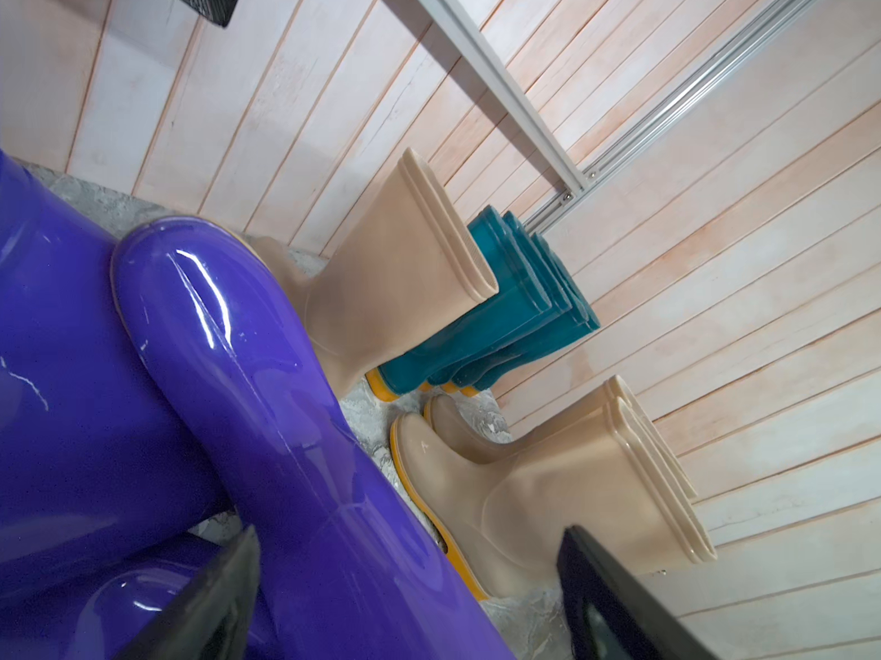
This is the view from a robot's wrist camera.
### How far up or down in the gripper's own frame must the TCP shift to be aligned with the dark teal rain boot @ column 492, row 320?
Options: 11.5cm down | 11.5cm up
11.5cm down

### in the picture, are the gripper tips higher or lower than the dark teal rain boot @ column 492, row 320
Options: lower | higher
lower

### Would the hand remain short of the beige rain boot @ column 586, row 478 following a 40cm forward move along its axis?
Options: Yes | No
No

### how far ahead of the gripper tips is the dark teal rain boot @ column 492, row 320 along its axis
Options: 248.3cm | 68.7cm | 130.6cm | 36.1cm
36.1cm

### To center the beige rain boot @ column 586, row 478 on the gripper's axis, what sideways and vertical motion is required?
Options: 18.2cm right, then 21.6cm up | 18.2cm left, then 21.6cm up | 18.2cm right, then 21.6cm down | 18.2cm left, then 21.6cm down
18.2cm right, then 21.6cm down

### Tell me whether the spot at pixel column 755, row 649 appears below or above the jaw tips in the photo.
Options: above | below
below

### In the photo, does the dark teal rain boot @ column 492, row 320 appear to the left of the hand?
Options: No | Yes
No

